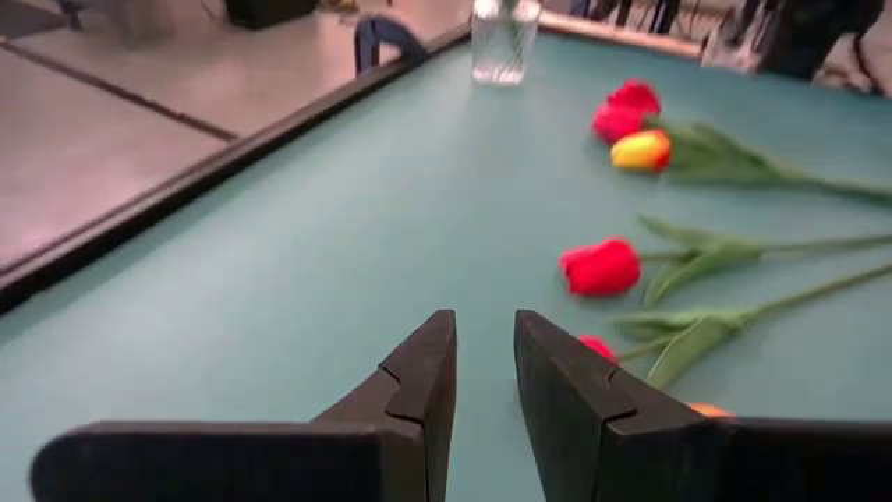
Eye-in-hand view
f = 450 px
**If I'm the end effector, what's the offset to the orange tulip seen at (643,151) from my fingertips?
A: left by 146 millimeters / up by 10 millimeters / forward by 274 millimeters
B: right by 146 millimeters / up by 10 millimeters / forward by 274 millimeters**
B

**Quick check: fingertips to the thin green stem seen at (795,300), along the approach axis, how far?
A: 265 millimeters
B: 459 millimeters
C: 154 millimeters
D: 793 millimeters**
C

**What is the depth gap between the gripper fingertips and the leaf seen at (726,255), along the approach direction only?
A: 182 millimeters
B: 343 millimeters**
A

**Tell me whether the thin green stem seen at (795,300) is left or right of the end effector.
A: left
B: right**
B

**I need to center on the leaf seen at (726,255). Shift left or right?
A: right
B: left**
A

